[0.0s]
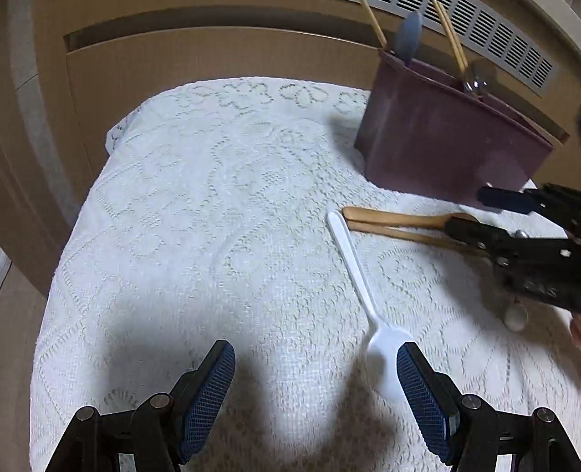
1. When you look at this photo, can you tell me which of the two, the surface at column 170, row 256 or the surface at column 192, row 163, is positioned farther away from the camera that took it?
the surface at column 192, row 163
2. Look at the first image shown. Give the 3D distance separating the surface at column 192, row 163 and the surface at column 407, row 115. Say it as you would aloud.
seventeen centimetres
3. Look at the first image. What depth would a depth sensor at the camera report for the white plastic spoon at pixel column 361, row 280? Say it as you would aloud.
seventeen centimetres
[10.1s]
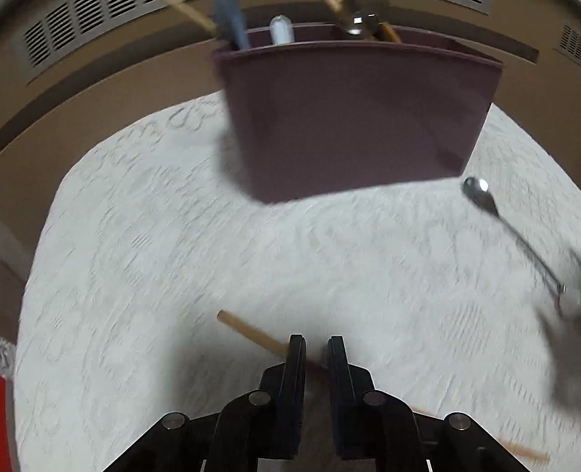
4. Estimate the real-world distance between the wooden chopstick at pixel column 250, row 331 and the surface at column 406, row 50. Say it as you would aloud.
sixteen centimetres
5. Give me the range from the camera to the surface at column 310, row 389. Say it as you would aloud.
twelve centimetres
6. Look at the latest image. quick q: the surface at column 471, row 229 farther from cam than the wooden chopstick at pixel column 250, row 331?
yes
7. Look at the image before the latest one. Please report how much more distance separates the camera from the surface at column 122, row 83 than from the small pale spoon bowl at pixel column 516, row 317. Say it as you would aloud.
fourteen centimetres
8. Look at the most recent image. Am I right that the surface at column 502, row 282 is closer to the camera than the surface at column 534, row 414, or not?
no
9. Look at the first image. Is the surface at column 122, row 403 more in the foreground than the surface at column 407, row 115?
yes
